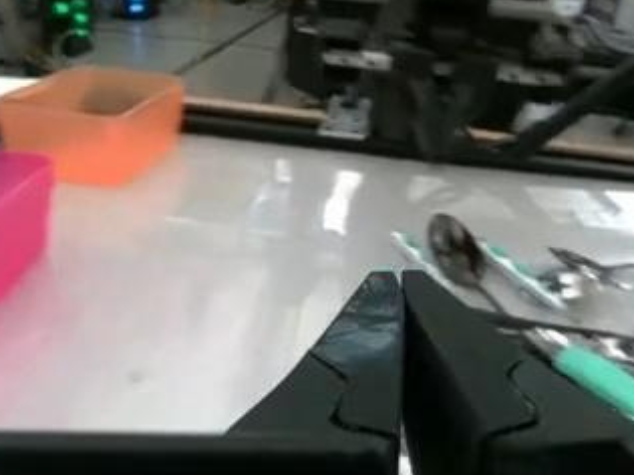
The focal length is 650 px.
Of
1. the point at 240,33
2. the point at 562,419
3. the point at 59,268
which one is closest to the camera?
the point at 562,419

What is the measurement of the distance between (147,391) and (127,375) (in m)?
0.018

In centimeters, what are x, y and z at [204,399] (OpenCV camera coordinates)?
(-5.8, 8.2, 33.9)

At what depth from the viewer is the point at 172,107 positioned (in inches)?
25.89

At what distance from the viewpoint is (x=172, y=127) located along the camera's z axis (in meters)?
0.667

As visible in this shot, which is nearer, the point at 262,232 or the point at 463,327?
the point at 463,327

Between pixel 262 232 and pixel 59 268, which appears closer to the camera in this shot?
pixel 59 268

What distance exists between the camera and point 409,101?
443 mm

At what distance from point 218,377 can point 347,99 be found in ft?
1.562

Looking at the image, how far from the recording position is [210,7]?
409.3 cm

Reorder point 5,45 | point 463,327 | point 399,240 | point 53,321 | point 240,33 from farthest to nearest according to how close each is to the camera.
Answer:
point 240,33 > point 5,45 > point 399,240 > point 53,321 > point 463,327

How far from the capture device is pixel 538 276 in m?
0.468

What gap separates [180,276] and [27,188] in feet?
0.369

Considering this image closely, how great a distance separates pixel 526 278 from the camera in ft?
1.513

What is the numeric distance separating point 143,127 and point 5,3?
3.543m

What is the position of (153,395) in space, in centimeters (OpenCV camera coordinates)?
(-8.3, 8.0, 33.7)

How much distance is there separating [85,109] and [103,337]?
422mm

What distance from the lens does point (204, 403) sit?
33.6 cm

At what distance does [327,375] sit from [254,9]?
4.263 m

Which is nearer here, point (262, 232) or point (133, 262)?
point (133, 262)

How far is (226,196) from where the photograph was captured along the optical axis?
567 millimetres

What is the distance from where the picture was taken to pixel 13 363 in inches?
13.83

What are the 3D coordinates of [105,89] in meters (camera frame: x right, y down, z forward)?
(-0.237, -0.166, 0.724)
